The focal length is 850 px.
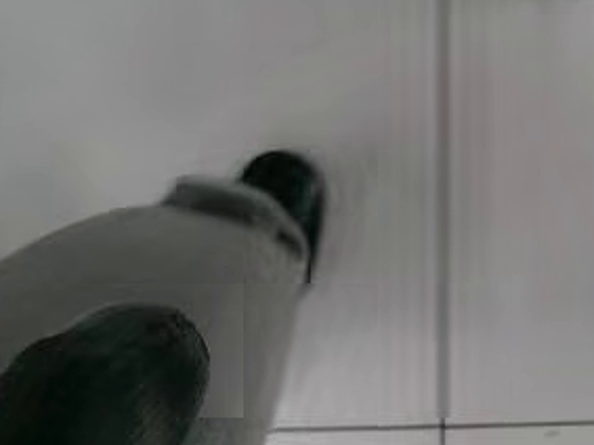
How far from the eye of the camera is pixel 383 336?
1.907ft

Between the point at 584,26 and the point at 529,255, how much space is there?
6.09 inches

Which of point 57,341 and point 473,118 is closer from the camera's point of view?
point 57,341

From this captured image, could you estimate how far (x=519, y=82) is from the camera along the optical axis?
548 mm

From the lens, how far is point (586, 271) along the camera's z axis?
562mm

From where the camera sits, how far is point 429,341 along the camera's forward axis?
57.8 cm

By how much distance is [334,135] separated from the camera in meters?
0.566

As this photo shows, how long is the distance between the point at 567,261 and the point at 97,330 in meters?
0.515

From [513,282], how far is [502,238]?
0.031 metres

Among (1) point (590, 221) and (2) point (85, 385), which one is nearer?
(2) point (85, 385)

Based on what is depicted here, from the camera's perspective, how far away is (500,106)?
55.1 centimetres

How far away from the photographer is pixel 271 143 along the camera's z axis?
22.47 inches

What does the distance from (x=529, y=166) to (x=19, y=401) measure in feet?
1.687

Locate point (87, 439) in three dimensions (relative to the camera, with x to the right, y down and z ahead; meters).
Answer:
(-0.018, 0.019, 0.075)

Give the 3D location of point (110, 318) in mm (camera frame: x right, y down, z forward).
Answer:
(-20, 10, 96)

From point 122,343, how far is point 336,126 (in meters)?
0.484

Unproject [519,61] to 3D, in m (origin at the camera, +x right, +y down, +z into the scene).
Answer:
(0.146, -0.105, 0.547)

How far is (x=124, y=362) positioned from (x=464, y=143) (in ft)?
1.617

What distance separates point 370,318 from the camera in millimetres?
581

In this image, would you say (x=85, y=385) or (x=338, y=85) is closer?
(x=85, y=385)

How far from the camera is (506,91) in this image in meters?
0.550
